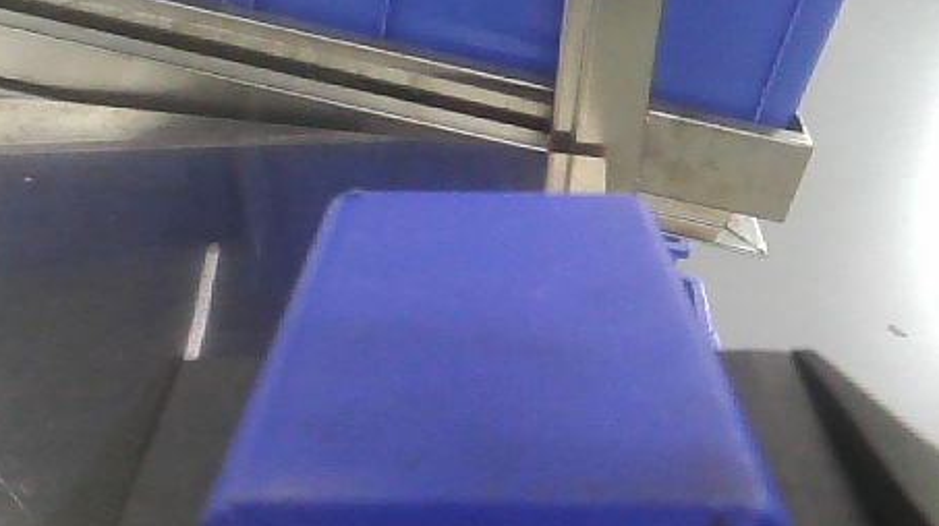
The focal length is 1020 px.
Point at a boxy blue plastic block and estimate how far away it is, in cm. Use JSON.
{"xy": [494, 469], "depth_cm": 7.3}
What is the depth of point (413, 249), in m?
0.105
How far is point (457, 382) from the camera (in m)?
0.083
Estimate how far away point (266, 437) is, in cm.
7.6
